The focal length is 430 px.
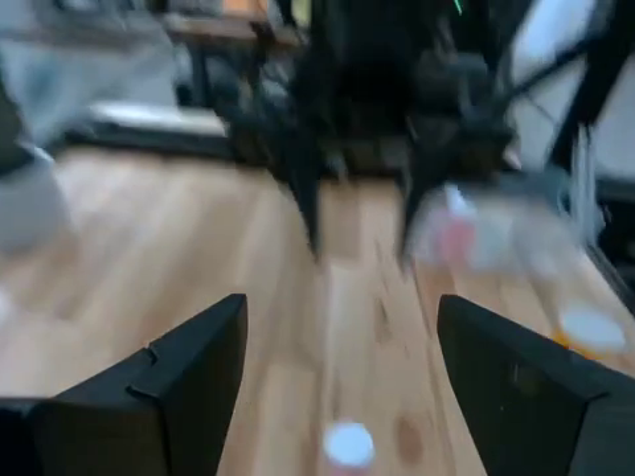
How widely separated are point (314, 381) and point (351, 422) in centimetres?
4.6

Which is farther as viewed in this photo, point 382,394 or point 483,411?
point 382,394

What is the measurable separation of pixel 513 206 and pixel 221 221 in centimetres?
36.7

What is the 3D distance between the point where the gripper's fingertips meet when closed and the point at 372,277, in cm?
36.5

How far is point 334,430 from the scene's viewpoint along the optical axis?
320 mm

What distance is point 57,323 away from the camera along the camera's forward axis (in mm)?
379

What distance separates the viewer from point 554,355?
7.3 cm

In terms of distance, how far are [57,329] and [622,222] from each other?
756 mm

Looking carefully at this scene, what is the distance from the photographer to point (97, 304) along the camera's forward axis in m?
0.402

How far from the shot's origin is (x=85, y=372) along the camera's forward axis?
0.341 meters

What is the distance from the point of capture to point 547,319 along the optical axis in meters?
0.440

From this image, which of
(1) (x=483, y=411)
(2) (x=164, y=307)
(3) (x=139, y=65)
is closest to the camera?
(1) (x=483, y=411)

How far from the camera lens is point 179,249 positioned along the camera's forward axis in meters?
0.480

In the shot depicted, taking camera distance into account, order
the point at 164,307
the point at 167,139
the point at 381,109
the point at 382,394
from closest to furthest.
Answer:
the point at 381,109 < the point at 382,394 < the point at 164,307 < the point at 167,139

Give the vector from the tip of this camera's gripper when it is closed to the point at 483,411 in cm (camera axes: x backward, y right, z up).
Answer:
(2.5, 2.4, -1.4)

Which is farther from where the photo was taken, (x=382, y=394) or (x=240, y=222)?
(x=240, y=222)

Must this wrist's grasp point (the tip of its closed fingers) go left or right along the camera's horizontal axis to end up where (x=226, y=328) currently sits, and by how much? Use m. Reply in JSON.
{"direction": "left", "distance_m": 0.027}

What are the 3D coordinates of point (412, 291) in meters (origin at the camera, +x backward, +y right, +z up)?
(-0.457, 0.100, -0.057)

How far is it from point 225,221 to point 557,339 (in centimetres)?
37.7

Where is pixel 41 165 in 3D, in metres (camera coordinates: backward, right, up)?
(-0.456, -0.298, 0.078)

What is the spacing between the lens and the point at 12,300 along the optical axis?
1.301 ft

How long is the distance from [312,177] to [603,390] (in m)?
0.223

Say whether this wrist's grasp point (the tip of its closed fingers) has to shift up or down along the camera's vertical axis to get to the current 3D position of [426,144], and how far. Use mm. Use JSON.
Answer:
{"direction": "up", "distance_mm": 80}

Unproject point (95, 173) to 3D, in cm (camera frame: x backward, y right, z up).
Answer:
(-60.4, -31.5, 9.1)

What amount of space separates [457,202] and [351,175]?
0.225 metres

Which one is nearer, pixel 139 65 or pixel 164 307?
pixel 164 307

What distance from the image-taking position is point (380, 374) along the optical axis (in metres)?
0.366
